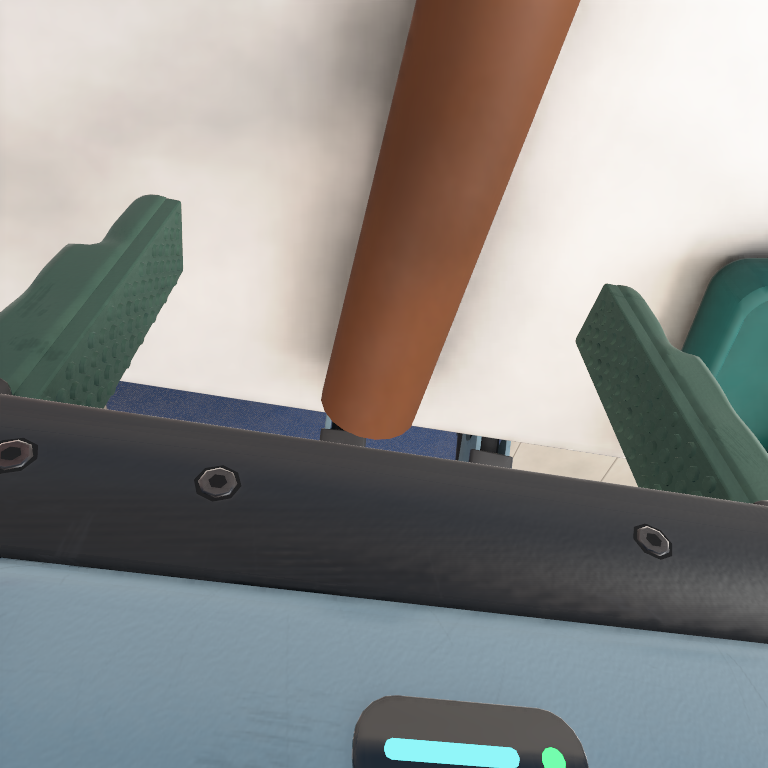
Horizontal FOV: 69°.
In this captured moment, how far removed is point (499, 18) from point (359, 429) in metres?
0.15

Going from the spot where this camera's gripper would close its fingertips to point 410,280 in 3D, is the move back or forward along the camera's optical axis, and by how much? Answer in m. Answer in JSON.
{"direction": "forward", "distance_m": 0.040}

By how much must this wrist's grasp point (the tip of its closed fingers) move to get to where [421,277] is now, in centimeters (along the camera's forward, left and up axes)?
(4.0, -1.0, 0.7)

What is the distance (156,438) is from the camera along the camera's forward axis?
0.206ft

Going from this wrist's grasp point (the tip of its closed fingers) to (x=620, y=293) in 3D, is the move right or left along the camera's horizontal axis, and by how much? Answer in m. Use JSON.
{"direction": "right", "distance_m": 0.059}

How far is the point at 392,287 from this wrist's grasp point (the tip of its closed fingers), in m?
0.04

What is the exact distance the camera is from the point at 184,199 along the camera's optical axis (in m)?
0.22

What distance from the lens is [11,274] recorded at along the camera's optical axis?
239mm

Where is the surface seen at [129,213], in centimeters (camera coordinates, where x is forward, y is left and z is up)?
(12.6, 5.7, 3.8)

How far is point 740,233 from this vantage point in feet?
0.74

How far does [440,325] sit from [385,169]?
5.9cm

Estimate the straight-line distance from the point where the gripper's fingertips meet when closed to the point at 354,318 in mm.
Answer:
62

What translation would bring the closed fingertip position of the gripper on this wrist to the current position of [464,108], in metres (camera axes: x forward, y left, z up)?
(0.006, -0.019, 0.048)

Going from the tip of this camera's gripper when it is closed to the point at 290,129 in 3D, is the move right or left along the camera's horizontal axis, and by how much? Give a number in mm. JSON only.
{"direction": "left", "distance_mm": 36}

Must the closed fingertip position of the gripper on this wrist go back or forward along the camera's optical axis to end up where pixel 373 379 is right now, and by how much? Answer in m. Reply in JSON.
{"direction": "forward", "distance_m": 0.069}

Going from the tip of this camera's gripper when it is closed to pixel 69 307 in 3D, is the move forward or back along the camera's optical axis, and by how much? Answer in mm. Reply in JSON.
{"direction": "back", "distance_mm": 54}

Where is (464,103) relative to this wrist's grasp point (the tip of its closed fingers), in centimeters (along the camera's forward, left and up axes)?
(0.5, -1.9, 4.9)

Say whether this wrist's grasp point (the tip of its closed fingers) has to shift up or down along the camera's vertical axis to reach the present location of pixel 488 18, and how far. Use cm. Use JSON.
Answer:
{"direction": "up", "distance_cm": 6.4}

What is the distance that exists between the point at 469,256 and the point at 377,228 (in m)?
0.03

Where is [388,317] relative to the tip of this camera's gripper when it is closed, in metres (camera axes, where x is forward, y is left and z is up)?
(0.051, 0.001, -0.005)
